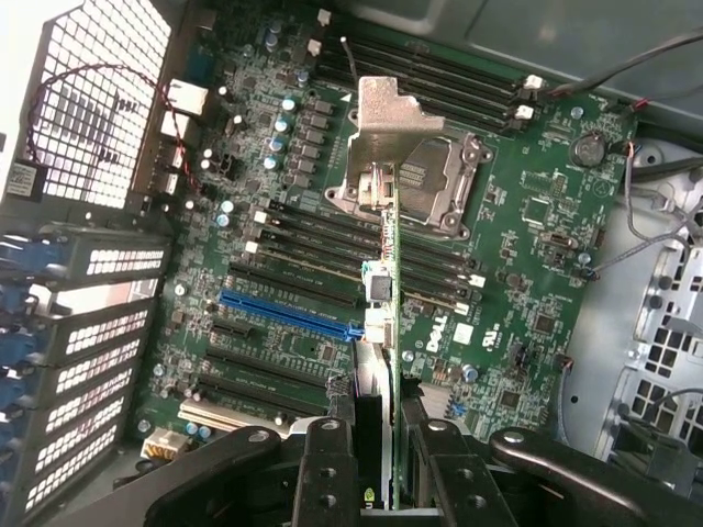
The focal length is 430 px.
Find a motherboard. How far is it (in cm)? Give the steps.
Pixel: (509, 194)
Edge pixels: (167, 213), (592, 276)
Apparent size = √((592 - 167)² + (276 - 213)²) = 430 px
True size ≈ 29.1 cm
Distance = focal length × true size / apparent size = 430 × 29.1 / 430 = 29.1 cm
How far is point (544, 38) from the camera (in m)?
0.259
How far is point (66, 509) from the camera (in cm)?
23.3
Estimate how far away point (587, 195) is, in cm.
30.0
